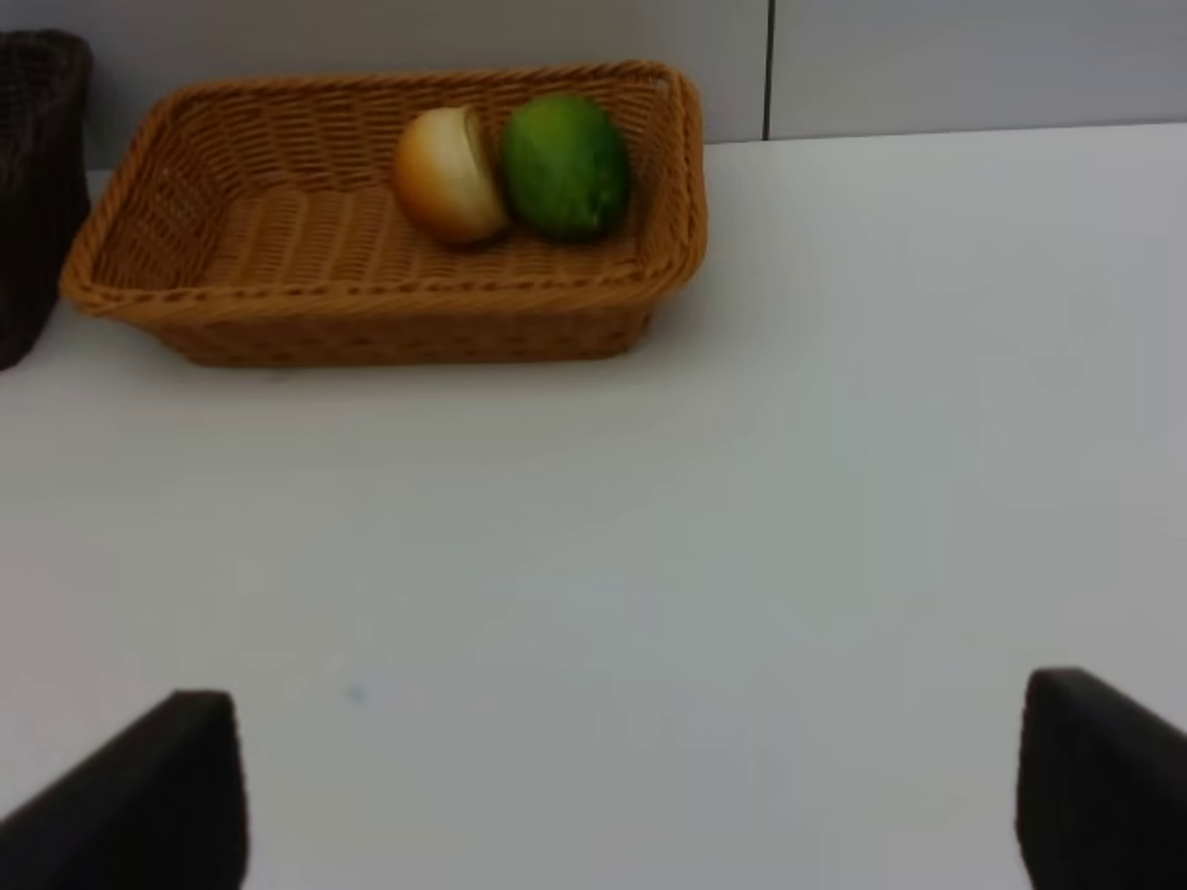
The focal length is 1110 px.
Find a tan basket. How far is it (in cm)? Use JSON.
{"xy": [249, 236], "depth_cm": 58.5}
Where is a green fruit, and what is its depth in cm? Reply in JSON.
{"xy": [566, 165], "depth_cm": 52.1}
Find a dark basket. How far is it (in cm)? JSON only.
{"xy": [43, 63], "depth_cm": 56.5}
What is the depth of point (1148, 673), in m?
0.38
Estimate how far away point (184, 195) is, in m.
0.57
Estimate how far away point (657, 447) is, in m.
0.47
